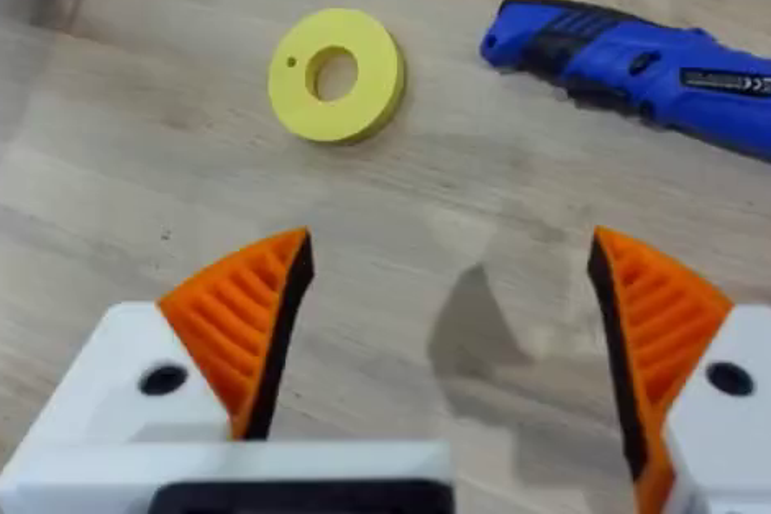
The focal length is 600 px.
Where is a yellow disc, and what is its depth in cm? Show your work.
Location: (333, 32)
Edge pixels: (269, 75), (404, 75)
Span in pixels = 404 - 269 = 135 px
Real span ≈ 9.1 cm
Distance from the camera = focal length · real span / span in pixels = 600 · 9.1 / 135 = 40.4 cm
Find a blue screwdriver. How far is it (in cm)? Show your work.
Location: (768, 109)
Edge pixels: (694, 136), (722, 45)
Span in pixels = √((722 - 694)² + (136 - 45)²) = 95 px
Real span ≈ 4.8 cm
Distance from the camera = focal length · real span / span in pixels = 600 · 4.8 / 95 = 30.3 cm
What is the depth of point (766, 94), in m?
0.295
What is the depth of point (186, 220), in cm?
41.2
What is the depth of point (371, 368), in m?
0.366
